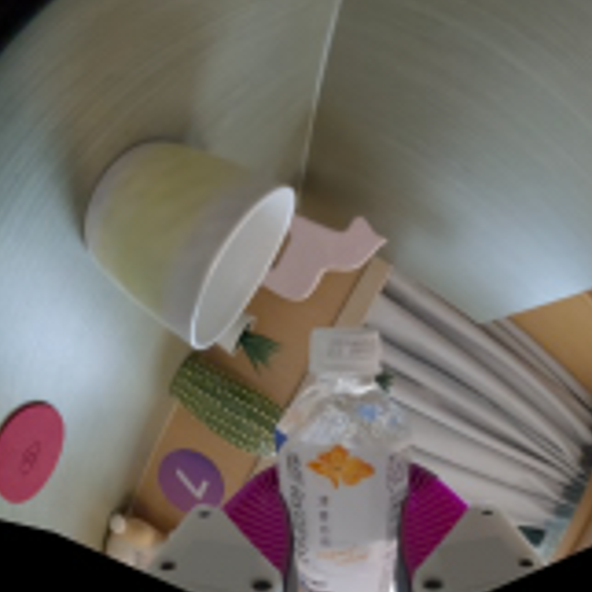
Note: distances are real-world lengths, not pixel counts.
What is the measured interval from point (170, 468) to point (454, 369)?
730 millimetres

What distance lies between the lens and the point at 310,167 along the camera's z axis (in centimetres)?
43.6

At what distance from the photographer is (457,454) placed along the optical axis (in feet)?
2.49

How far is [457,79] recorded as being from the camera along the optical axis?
7.78 inches

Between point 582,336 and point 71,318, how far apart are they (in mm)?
1179

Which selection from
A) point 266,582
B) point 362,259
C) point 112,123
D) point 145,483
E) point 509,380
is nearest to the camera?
point 266,582

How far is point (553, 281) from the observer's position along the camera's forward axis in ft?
1.03

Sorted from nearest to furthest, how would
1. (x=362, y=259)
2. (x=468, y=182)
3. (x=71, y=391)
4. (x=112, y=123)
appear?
(x=112, y=123), (x=71, y=391), (x=468, y=182), (x=362, y=259)

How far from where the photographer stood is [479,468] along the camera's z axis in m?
0.76

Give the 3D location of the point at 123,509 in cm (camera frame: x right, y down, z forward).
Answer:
(-30.2, 33.0, 37.8)

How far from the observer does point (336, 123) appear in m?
0.33

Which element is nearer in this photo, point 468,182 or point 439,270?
point 468,182

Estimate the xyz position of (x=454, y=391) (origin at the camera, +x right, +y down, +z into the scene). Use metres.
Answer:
(0.430, 0.256, 0.777)

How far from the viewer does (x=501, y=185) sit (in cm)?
26.6

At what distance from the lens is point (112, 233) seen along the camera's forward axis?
128 mm

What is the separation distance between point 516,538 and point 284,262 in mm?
391

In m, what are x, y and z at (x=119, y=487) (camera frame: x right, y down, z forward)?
(-0.260, 0.252, 0.337)

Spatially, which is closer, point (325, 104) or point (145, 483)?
point (325, 104)

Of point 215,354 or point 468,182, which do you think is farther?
point 215,354

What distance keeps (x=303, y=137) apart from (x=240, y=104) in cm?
18.0

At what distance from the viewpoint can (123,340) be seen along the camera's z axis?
0.767 ft

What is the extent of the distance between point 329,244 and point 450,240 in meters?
0.17

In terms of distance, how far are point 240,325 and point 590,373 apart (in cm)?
127.2
